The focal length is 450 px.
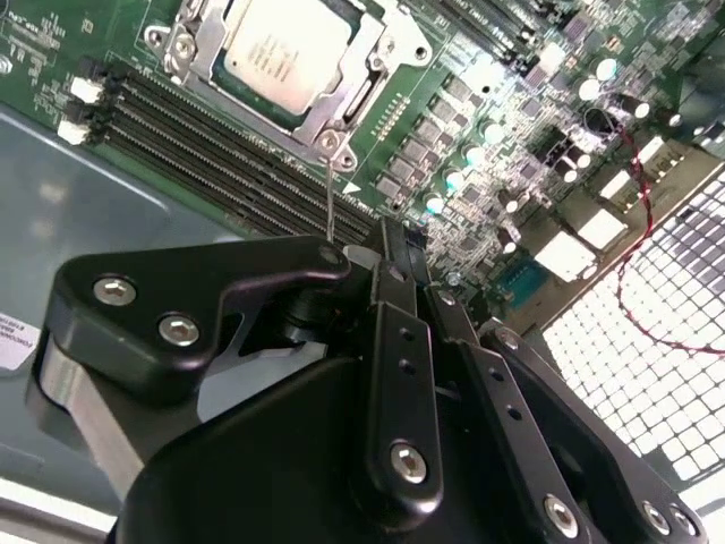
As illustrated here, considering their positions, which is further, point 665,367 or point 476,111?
point 476,111

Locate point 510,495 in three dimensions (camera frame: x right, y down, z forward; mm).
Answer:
(23, 35, 68)

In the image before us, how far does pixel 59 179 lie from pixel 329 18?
130 mm

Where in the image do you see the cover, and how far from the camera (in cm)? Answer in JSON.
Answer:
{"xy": [356, 102], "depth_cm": 19.1}

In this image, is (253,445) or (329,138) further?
(329,138)

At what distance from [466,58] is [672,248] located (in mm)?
112

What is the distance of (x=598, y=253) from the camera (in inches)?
7.85

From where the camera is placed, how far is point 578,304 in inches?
7.92

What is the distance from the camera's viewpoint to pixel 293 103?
18.9 cm

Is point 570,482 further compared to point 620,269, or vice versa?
point 620,269

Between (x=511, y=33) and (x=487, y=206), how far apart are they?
0.251ft

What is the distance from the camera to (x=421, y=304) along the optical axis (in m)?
0.124

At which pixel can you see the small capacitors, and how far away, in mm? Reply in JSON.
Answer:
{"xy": [453, 183], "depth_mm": 204}

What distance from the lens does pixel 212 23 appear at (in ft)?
0.572

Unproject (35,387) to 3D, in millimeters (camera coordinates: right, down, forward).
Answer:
(-56, 20, 76)

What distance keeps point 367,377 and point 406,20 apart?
15.4 centimetres

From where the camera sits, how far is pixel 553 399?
4.02 inches

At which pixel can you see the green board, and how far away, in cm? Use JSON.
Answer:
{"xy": [488, 146], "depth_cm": 20.4}

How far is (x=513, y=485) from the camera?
0.224ft

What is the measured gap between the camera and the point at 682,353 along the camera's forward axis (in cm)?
15.0
